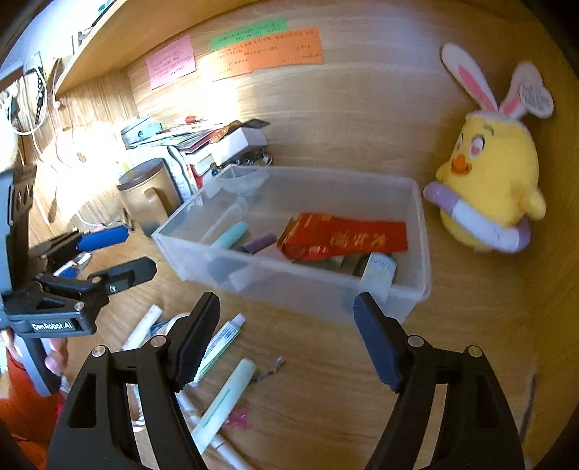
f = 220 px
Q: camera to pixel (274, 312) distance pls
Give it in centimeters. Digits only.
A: 21.3
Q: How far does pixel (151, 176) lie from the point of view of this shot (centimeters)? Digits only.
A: 27.6
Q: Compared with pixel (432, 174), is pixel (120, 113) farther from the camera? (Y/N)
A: Y.
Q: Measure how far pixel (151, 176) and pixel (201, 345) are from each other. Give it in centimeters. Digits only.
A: 28.9
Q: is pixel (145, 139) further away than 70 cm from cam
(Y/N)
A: N.
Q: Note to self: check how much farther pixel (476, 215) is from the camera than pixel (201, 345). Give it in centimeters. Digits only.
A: 8.3
